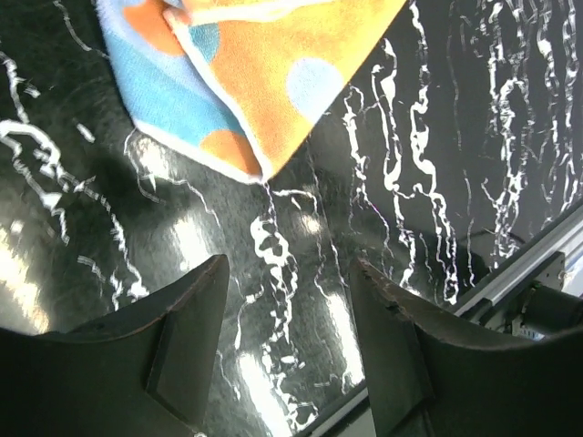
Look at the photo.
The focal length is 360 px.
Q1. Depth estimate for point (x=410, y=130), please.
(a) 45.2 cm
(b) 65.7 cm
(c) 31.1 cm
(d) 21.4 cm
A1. (c) 31.1 cm

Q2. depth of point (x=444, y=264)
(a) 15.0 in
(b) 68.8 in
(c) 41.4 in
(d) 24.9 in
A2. (a) 15.0 in

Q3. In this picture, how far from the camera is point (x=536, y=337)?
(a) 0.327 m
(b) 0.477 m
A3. (b) 0.477 m

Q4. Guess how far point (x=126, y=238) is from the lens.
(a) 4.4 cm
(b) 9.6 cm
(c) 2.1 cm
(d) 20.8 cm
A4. (d) 20.8 cm

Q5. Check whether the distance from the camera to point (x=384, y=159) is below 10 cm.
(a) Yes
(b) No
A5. (b) No

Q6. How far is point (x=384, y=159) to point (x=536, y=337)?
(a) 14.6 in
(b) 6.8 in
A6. (a) 14.6 in

